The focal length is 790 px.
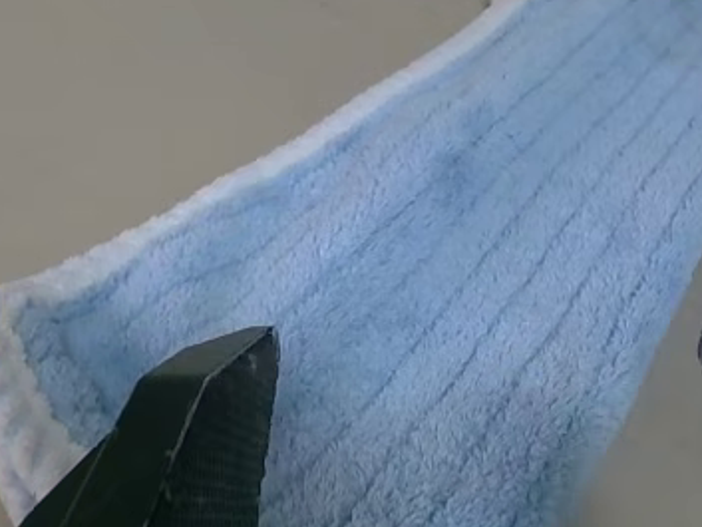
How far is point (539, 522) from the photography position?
0.127m

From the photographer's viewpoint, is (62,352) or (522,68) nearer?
(62,352)

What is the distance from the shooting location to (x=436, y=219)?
0.175 meters

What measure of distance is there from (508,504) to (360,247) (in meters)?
0.061

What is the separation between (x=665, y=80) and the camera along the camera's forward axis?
0.800 feet

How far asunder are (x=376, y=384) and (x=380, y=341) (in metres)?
0.010

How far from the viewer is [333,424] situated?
0.442 ft

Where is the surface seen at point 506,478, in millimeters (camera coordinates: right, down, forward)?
(27, 37, 132)

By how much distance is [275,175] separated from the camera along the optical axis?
6.77 inches

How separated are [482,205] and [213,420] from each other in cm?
11.8

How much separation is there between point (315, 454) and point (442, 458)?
2.2cm

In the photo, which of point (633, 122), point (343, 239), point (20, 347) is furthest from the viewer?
point (633, 122)

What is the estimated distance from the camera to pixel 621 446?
0.482 ft

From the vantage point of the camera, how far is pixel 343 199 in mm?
172

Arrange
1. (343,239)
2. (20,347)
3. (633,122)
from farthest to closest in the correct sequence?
(633,122)
(343,239)
(20,347)

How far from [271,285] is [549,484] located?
6.3cm

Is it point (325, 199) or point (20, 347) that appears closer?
point (20, 347)

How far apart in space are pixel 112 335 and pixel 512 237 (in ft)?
0.297

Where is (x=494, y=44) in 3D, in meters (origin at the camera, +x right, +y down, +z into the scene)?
(0.044, -0.067, 0.239)

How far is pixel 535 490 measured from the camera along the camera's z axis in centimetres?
13.1

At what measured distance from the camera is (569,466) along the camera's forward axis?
0.136 meters

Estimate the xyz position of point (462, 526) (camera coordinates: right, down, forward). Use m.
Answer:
(0.018, 0.042, 0.124)

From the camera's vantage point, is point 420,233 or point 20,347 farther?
point 420,233
